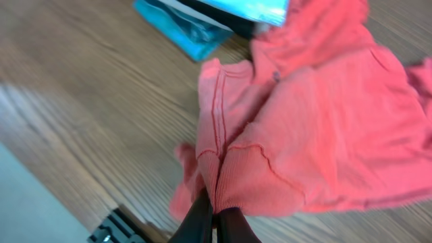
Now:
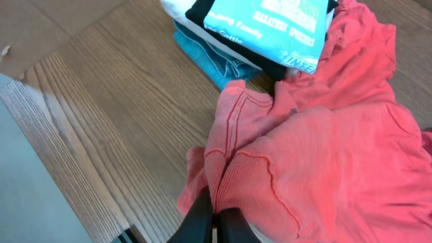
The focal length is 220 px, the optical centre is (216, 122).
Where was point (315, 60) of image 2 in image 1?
[282, 11]
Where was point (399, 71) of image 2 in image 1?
[370, 17]
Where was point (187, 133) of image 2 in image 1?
[163, 107]
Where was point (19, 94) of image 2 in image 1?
out of view
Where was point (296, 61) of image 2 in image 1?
[264, 14]
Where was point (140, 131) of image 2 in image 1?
[114, 111]
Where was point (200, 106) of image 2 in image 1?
[172, 77]
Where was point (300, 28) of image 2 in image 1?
out of view
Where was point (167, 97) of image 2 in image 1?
[137, 72]
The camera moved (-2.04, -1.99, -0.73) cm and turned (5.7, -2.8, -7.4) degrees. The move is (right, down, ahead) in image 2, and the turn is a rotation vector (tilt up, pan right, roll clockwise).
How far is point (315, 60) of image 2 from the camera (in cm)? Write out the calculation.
In image 1: (282, 11)
Lens distortion: small
Without the rotation = (282, 11) rotated by (-5.7, 2.8, 7.4) degrees = (303, 45)
Shift in y = 45 - 60 = -15 px
Pixels from centre = 45 - 122 = -77 px
Depth = (focal length · move down - pixels from centre · move ahead) / shift = (220 · (-1.99) - (-77) · (-0.73)) / (-15) = (-437.8 - 56.21) / (-15) = -494.01 / (-15) = 32.9 cm
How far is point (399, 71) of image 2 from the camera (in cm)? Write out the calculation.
In image 1: (370, 17)
Lens distortion: small
Without the rotation = (370, 17) rotated by (-5.7, 2.8, 7.4) degrees = (391, 60)
Shift in y = 60 - 71 = -11 px
Pixels from centre = 60 - 122 = -62 px
Depth = (focal length · move down - pixels from centre · move ahead) / shift = (220 · (-1.99) - (-62) · (-0.73)) / (-11) = (-437.8 - 45.26) / (-11) = -483.06 / (-11) = 43.9 cm
